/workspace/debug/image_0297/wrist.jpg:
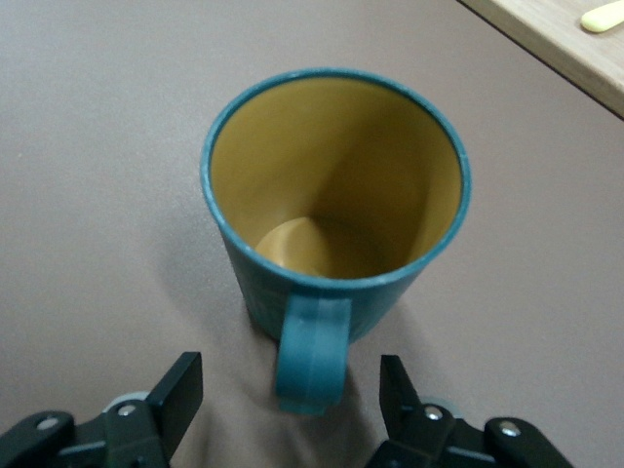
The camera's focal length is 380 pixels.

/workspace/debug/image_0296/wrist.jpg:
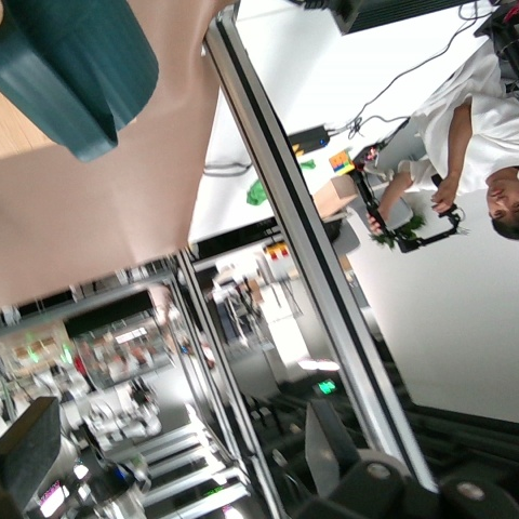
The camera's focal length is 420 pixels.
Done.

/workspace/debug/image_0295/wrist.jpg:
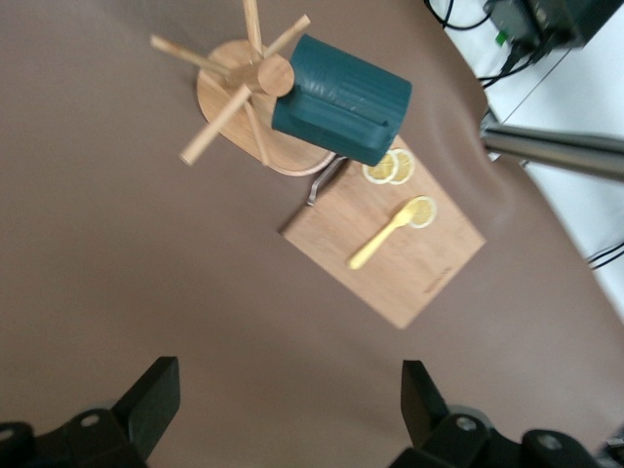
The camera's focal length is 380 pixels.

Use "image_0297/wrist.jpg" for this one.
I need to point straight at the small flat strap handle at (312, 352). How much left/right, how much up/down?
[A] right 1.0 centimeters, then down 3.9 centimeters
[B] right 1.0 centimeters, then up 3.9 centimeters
B
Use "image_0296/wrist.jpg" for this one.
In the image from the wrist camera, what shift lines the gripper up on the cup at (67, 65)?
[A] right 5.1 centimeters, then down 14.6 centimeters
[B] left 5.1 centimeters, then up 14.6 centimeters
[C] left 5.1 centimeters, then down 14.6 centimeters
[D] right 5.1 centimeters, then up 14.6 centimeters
B
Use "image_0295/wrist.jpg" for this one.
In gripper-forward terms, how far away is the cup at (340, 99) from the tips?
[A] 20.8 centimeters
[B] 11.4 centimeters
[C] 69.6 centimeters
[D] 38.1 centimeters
B
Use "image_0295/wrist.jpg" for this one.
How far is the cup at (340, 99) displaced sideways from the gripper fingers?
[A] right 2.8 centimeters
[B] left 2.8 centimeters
A
